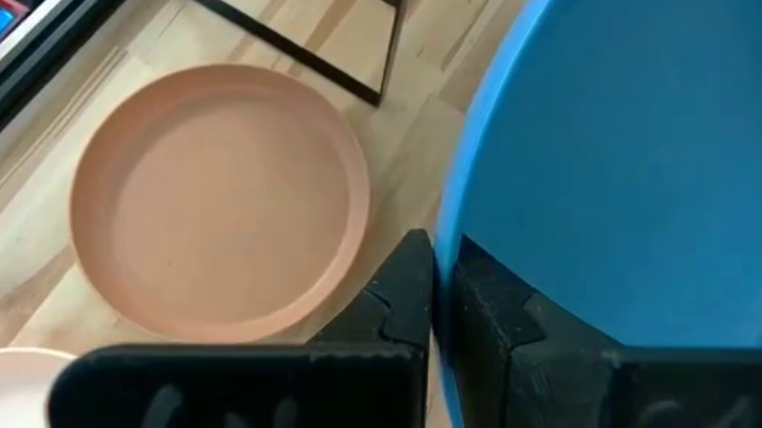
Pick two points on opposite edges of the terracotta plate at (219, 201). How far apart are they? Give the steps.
True size ≈ 18.7 cm
Edges: (71, 203), (367, 203)
Apparent size = 367 - 71 = 296 px
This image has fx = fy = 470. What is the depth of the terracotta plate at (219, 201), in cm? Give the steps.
Depth = focal length · true size / apparent size = 470 · 18.7 / 296 = 29.7 cm
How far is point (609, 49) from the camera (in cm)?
12.8
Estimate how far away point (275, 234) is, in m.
0.316
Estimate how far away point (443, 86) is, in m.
0.368
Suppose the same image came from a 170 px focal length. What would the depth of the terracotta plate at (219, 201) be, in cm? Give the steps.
Depth = focal length · true size / apparent size = 170 · 18.7 / 296 = 10.7 cm
